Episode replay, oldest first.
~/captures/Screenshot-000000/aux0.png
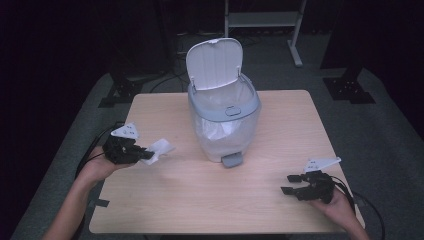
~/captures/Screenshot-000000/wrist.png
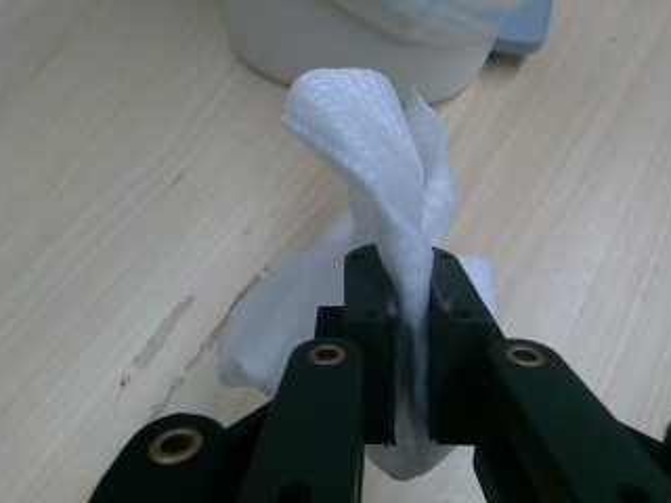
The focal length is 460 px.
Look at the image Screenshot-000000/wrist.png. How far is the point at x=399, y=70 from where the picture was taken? 26 cm.
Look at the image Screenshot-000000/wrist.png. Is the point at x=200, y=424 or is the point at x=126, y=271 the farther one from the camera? The point at x=126, y=271.
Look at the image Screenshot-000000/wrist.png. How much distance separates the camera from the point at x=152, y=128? 30 cm.
